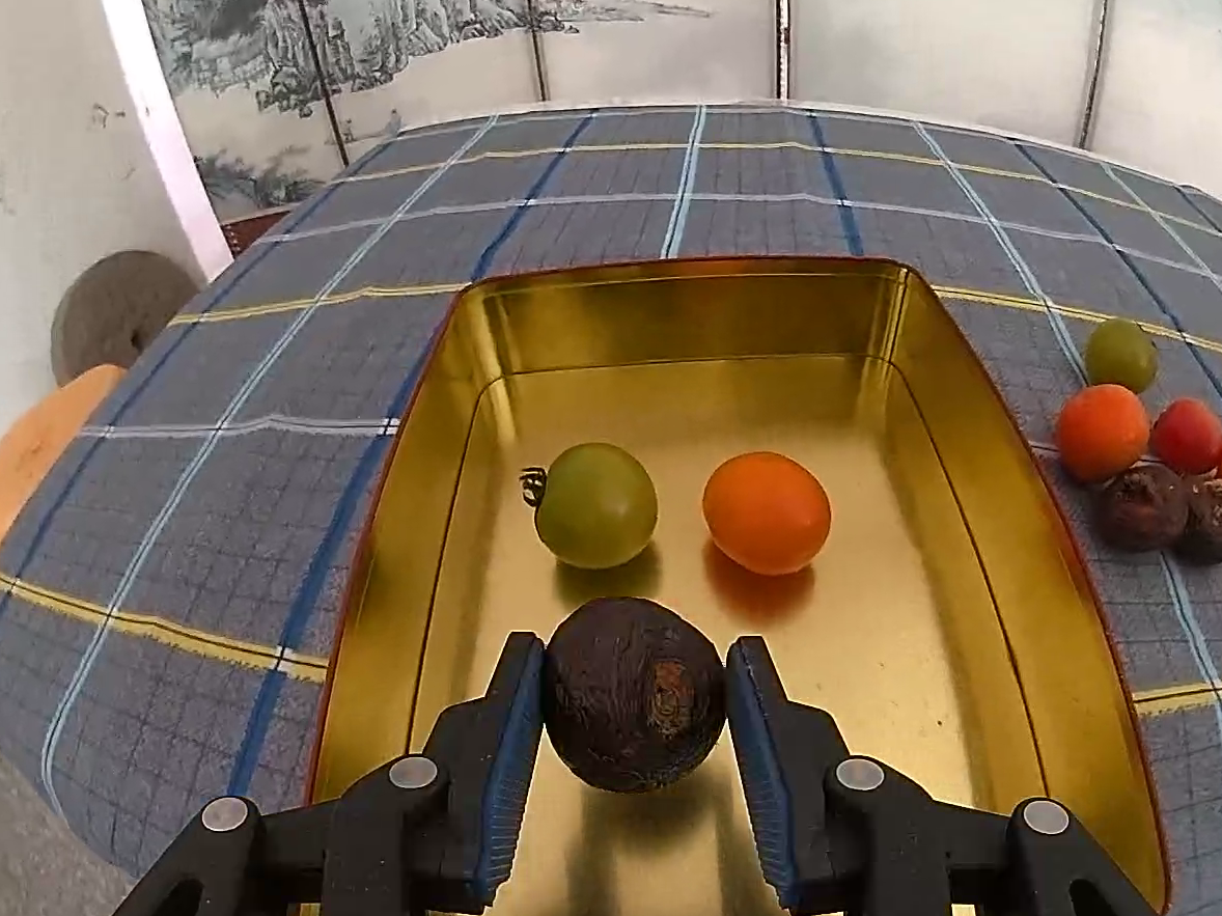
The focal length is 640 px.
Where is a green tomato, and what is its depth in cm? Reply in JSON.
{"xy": [596, 504], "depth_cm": 17.7}
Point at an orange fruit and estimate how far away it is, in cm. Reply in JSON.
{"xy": [767, 510], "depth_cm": 17.4}
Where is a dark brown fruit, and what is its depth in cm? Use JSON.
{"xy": [637, 709], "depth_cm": 10.5}
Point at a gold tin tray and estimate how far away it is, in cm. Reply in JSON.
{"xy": [971, 396], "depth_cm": 18.2}
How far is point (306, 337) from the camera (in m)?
0.31
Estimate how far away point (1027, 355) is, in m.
0.26
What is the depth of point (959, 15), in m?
0.64
